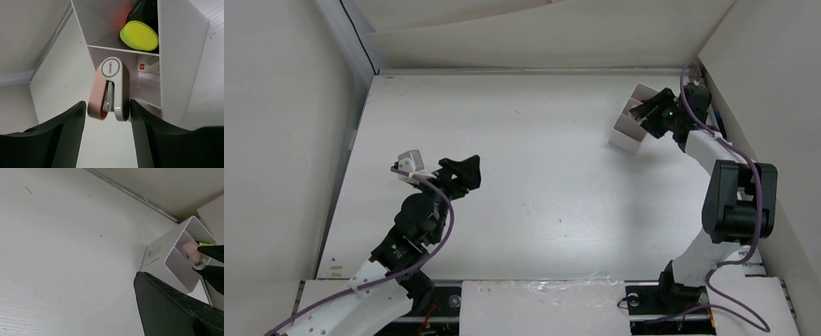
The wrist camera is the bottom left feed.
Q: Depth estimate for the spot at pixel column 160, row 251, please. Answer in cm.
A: Approximately 64.8 centimeters.
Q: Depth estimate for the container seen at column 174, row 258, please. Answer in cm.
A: Approximately 63.3 centimeters.
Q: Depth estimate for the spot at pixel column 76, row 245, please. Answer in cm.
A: Approximately 52.8 centimeters.
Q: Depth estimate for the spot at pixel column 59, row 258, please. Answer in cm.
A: Approximately 47.8 centimeters.
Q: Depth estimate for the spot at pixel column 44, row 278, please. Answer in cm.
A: Approximately 43.1 centimeters.
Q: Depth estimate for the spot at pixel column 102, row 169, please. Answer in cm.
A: Approximately 77.0 centimeters.
